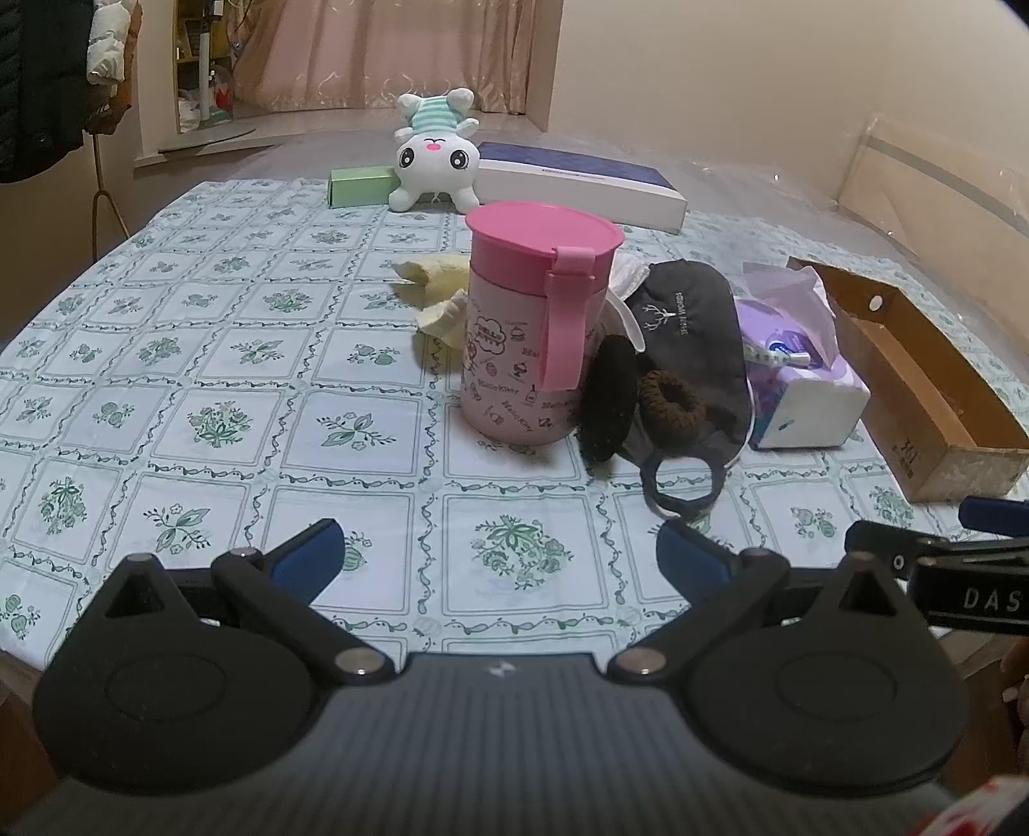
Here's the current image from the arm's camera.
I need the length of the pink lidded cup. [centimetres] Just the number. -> 15.7
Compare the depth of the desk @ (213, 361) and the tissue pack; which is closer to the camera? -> tissue pack
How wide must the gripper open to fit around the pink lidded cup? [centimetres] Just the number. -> 8.2
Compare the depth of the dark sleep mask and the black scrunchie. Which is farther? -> dark sleep mask
